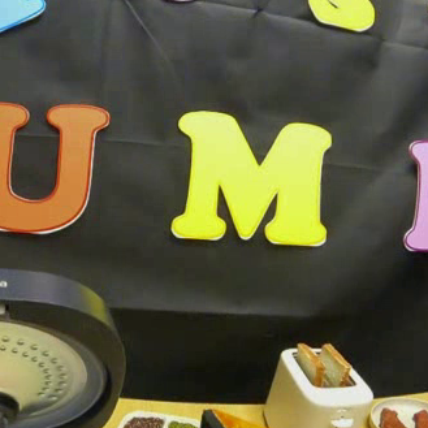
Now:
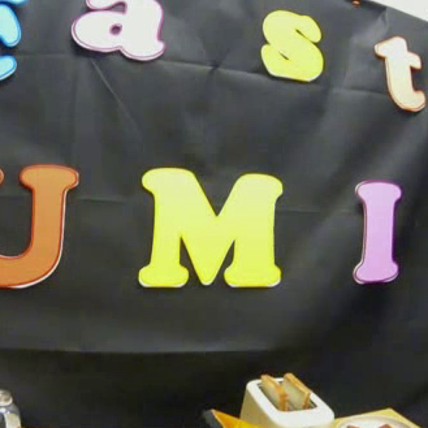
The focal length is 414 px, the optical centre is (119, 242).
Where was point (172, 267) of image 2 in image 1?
[208, 218]
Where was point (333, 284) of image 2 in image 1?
[381, 249]
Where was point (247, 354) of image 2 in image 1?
[286, 319]
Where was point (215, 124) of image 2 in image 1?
[258, 69]
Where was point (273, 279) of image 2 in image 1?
[318, 238]
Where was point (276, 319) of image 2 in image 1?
[319, 283]
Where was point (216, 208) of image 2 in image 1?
[259, 157]
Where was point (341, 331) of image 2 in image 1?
[387, 301]
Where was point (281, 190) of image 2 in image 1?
[330, 143]
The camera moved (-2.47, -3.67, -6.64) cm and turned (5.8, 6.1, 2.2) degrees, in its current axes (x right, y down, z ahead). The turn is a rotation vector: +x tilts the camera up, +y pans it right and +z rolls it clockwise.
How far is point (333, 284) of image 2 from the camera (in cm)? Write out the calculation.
Match in image 1: (381, 249)
Lens distortion: too large to triangulate
Depth by eye ≈ 91.3 cm
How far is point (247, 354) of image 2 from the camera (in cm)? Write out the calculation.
Match in image 1: (286, 319)
Lens distortion: too large to triangulate
Depth by eye ≈ 93.0 cm
